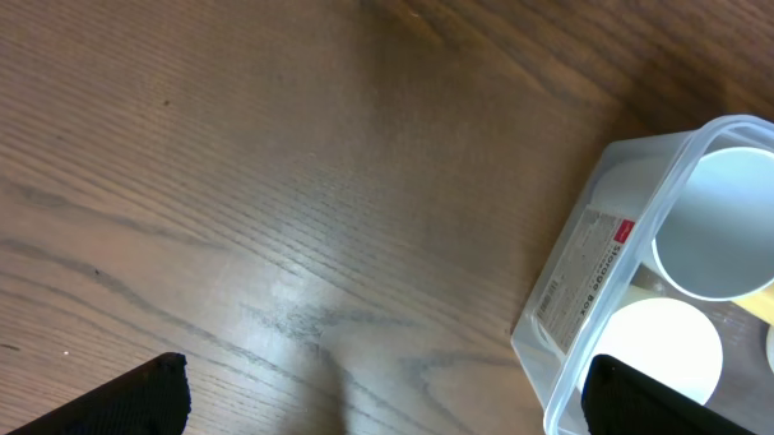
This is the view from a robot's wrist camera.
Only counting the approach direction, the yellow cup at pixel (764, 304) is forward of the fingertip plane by 0.110 metres.
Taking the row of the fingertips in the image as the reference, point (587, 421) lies below it.
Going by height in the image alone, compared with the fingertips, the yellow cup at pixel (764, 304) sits higher.
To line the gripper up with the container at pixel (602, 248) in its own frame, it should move 0.121 metres to the right and 0.035 metres down.
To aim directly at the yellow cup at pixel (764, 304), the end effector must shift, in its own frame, down.
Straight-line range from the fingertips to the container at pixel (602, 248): 0.178 metres.
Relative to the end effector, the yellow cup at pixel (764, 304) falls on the right.
